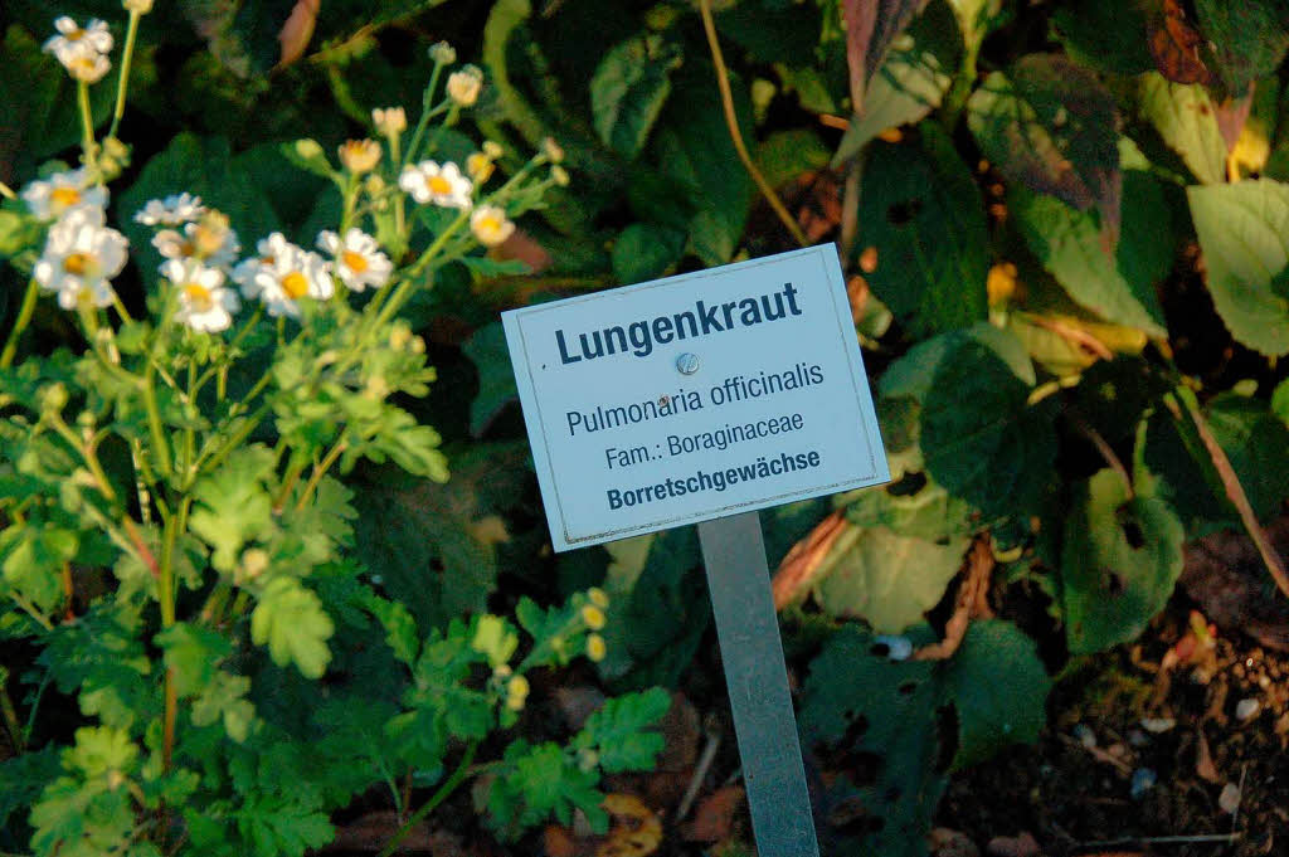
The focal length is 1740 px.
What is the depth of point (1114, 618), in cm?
52.5
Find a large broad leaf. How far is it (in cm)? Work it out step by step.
Pixel: (925, 233)
Endpoints: (920, 127), (942, 331)
Size in the image = √((942 − 920)² + (331 − 127)²) = 205 px
Physical size ≈ 6.5 cm
Depth = focal length × physical size ÷ size in the image = 1740 × 6.5 ÷ 205 = 55.2 cm
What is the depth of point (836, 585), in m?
0.552
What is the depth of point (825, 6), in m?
0.546
